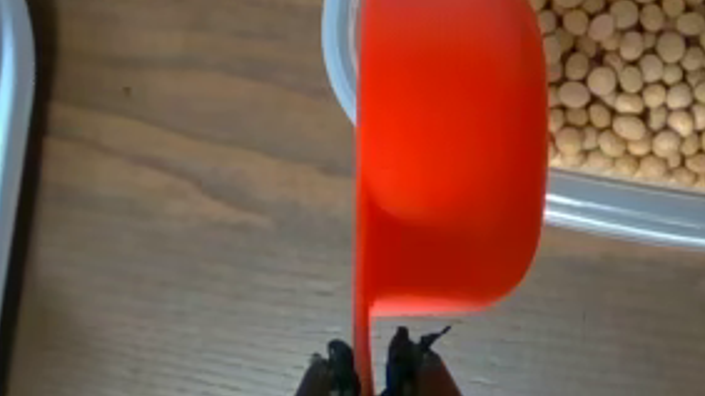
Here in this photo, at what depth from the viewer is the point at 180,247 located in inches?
11.54

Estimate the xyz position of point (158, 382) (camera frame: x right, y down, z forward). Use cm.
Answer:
(-6.9, 6.5, 29.5)

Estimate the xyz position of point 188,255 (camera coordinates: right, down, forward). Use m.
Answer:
(-0.059, 0.020, 0.292)

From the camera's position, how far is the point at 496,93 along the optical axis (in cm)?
9.6

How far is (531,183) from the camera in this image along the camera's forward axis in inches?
3.83

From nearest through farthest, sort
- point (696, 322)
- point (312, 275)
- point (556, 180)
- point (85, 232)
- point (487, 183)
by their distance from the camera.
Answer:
1. point (487, 183)
2. point (556, 180)
3. point (696, 322)
4. point (312, 275)
5. point (85, 232)

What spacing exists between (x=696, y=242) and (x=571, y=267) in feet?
0.24

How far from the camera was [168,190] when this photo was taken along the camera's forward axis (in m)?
0.29

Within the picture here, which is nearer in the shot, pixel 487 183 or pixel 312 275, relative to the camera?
pixel 487 183

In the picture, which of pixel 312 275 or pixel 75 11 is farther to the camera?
pixel 75 11

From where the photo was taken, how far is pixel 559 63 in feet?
0.67

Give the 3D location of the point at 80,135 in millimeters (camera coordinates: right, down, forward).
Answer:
(-103, -24, 306)

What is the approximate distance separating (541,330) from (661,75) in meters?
0.09

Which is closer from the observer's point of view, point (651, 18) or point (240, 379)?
point (651, 18)

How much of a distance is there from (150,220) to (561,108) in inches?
6.31

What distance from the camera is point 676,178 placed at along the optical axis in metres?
0.20

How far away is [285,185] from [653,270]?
12.3 cm

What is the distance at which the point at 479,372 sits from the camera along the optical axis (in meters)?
0.26

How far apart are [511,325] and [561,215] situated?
8.0cm

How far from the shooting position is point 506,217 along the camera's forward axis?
96 millimetres

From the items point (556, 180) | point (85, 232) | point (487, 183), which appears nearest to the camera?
point (487, 183)

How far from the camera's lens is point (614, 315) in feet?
0.82
